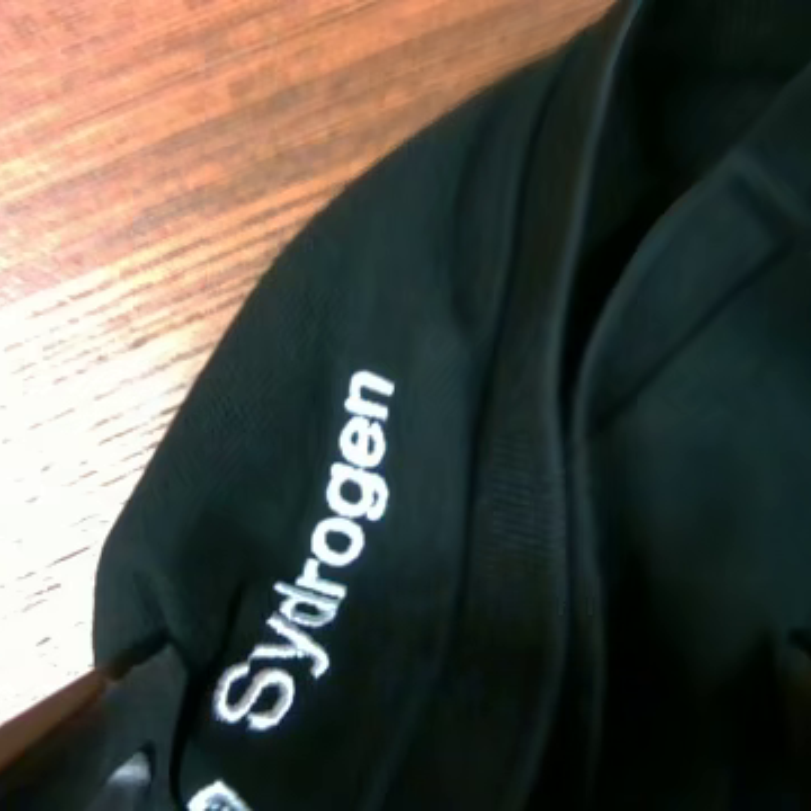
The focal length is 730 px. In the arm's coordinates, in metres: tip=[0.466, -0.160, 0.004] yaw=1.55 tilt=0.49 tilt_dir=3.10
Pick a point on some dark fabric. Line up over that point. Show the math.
Dark fabric: at (755, 420)
Where the gripper would land: (487, 657)
Offset right in the picture ≈ 0.038 m
Offset up in the picture ≈ 0.033 m
Picture right, in the arm's axes = (cos(yaw), sin(yaw)) = (cos(1.55), sin(1.55)) = (0.021, 1.000)
Picture up, in the arm's axes = (-sin(yaw), cos(yaw)) = (-1.000, 0.021)
Move = offset right × picture right + offset up × picture up = 0.038 × (0.021, 1.000) + 0.033 × (-1.000, 0.021) = (-0.032, 0.039) m
New position = tip + move = (0.466, -0.160) + (-0.032, 0.039) = (0.434, -0.121) m
Length of the move = √((-0.032)² + 0.039²) = 0.050 m
Lined up already (within 0.02 m)? 0.050 ≥ 0.02, so no
